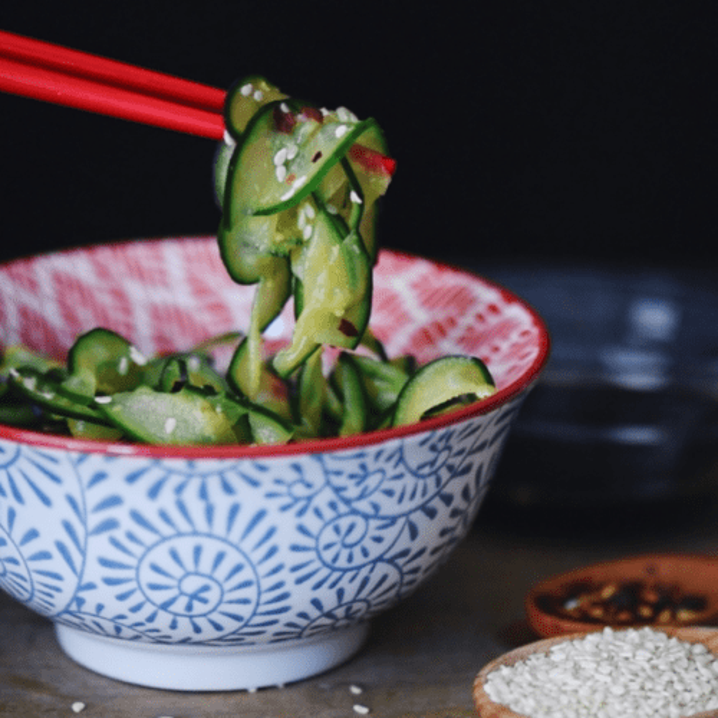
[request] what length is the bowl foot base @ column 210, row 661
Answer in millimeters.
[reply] 66
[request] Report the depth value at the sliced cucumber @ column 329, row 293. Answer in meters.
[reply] 0.404
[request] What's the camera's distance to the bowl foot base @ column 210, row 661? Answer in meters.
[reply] 0.406
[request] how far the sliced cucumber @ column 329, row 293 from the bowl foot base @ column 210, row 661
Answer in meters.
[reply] 0.088
